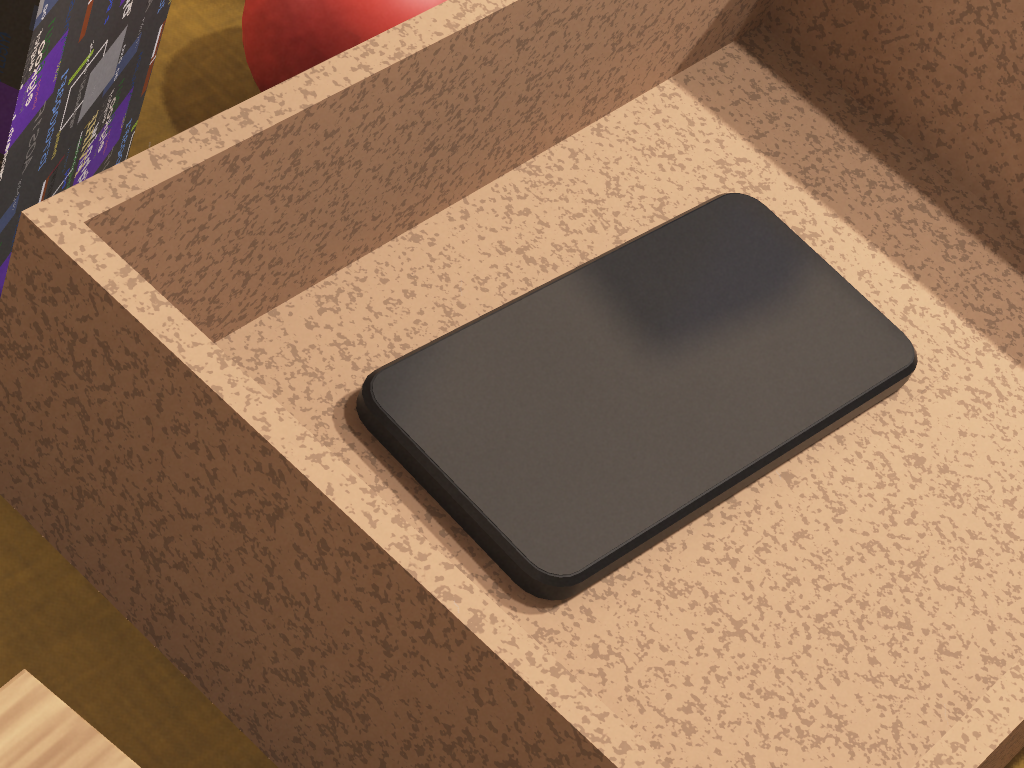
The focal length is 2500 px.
As the crow flies, the phone located at 634,391 to the spot at 353,119 is 3.9 inches.
The camera's distance to the phone located at 634,391 comes out to 23.2 inches.
The spot at 836,623 sits 22.6 inches from the camera.
The camera sees the spot at 815,9 at a depth of 27.7 inches.
Compared with the spot at 434,478, the spot at 543,188 is farther from the lens by 3.4 inches.
The distance from the camera to the spot at 353,119 is 21.4 inches.
